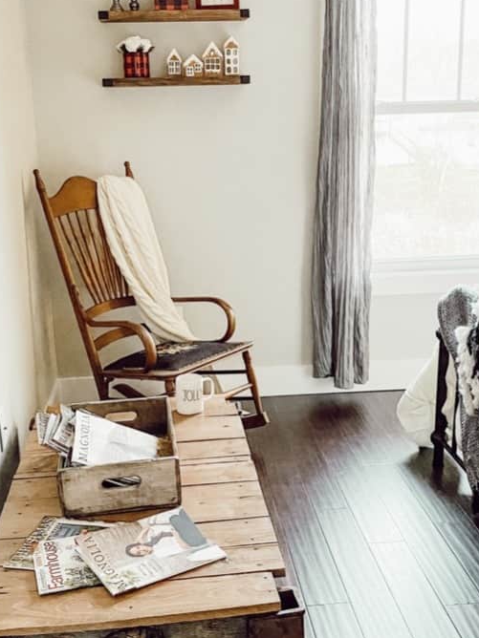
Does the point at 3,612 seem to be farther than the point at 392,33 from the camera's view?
No

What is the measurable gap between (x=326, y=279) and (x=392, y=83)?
962 mm

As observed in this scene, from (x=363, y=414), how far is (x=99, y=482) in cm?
198

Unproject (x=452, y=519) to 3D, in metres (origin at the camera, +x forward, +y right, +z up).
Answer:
(2.80, 0.73, -0.68)

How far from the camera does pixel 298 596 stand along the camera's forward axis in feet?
7.84

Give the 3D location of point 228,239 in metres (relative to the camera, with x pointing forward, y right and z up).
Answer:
(3.77, -0.05, 0.37)

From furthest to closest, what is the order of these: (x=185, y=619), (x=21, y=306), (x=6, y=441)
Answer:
(x=21, y=306), (x=6, y=441), (x=185, y=619)

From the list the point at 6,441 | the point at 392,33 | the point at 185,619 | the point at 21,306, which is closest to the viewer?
the point at 185,619

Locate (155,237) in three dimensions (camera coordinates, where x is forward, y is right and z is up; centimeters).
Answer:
(361, -37, 36)

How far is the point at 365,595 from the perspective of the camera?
2.40 metres

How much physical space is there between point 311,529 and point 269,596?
1110mm

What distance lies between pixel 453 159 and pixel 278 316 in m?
1.12

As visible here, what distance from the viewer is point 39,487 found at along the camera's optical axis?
7.02 feet

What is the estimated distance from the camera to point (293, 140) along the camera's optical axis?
3.68 m

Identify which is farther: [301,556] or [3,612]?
[301,556]

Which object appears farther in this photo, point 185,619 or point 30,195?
point 30,195

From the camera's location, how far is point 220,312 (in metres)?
3.86

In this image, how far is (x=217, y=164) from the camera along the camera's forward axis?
3678mm

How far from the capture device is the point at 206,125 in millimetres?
3632

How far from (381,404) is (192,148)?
4.83ft

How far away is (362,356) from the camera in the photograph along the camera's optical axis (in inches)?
151

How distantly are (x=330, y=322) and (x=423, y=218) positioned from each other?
699 mm

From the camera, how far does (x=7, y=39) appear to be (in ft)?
9.78
